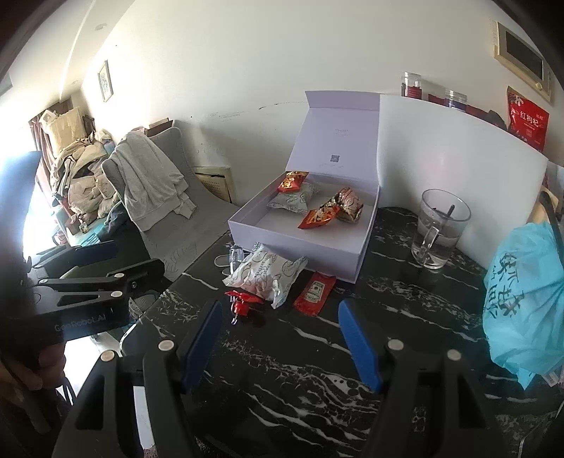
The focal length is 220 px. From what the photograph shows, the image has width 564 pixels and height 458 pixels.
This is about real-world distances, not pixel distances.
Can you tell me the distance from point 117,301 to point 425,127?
473mm

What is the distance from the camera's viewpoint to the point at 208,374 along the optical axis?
225 mm

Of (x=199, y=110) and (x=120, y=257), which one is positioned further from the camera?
(x=199, y=110)

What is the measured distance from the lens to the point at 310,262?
0.324 meters

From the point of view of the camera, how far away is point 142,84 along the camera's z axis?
882 mm

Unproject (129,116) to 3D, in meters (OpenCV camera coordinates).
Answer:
(-1.158, -0.982, 1.150)

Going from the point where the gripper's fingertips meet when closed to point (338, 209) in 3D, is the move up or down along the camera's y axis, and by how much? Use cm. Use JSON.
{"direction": "up", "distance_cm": 10.2}

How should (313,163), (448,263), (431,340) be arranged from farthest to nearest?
1. (313,163)
2. (448,263)
3. (431,340)

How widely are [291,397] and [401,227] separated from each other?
365mm

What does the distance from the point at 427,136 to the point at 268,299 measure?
0.399 meters

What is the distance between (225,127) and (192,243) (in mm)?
534

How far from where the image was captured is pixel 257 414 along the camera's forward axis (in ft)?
0.604

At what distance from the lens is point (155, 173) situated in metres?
0.803

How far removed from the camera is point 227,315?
0.292m

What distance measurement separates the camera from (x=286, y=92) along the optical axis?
24.45 inches

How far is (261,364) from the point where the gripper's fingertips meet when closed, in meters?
0.153

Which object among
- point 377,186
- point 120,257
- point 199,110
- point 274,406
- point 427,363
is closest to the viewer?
point 427,363

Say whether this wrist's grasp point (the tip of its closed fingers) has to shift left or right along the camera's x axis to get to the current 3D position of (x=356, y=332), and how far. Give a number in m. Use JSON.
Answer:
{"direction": "right", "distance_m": 0.033}

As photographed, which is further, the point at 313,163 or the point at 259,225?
the point at 313,163

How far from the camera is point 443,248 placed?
25.9cm

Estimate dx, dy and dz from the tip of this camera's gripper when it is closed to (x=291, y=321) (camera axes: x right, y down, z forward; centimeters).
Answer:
(1.4, 6.7, 14.6)

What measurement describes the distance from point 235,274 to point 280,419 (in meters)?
0.203

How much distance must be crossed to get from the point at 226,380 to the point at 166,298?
18.1 cm

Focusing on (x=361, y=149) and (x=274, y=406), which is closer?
(x=274, y=406)

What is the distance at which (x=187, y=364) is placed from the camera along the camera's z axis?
2.57 inches

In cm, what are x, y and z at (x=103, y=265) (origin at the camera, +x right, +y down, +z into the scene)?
(-78.6, 9.5, 72.2)

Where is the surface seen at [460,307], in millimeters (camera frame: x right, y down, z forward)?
(277, 97, 235)
